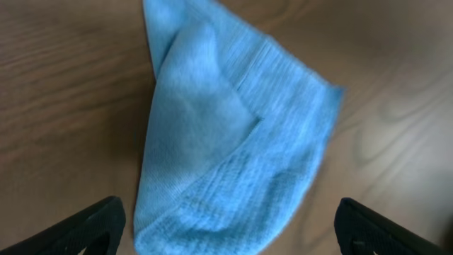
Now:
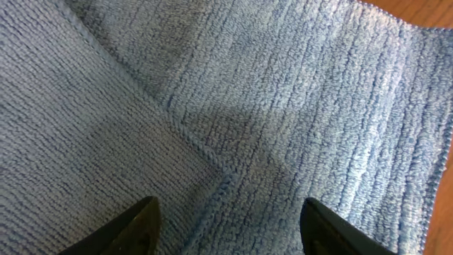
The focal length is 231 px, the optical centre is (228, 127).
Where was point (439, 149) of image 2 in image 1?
[326, 132]
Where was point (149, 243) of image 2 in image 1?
on the gripper
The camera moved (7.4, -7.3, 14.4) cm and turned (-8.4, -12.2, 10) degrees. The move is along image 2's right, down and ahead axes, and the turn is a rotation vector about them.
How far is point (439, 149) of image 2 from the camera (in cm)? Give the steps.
In image 1: (326, 132)
Lens distortion: small
Corrected for the turn = (326, 132) rotated by (8.4, 12.2, -10) degrees = (389, 72)
Disparity in y = 72 - 149 = -77 px
Pixels from centre = 72 - 127 = -55 px
Depth = (focal length × move down - pixels from centre × move ahead) / disparity = (231 × (-7.3) - (-55) × 14.4) / (-77) = (-1686.3 - (-792)) / (-77) = -894.3 / (-77) = 11.6 cm
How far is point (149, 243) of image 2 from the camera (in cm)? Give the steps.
In image 1: it moves with the camera, so can't triangulate
Depth ≈ 8.8 cm
